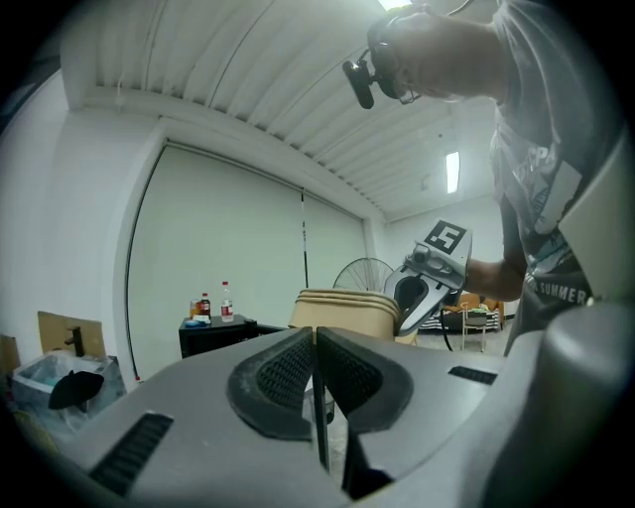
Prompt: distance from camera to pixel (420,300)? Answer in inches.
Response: 7.1 inches

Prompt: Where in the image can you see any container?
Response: (341,310)

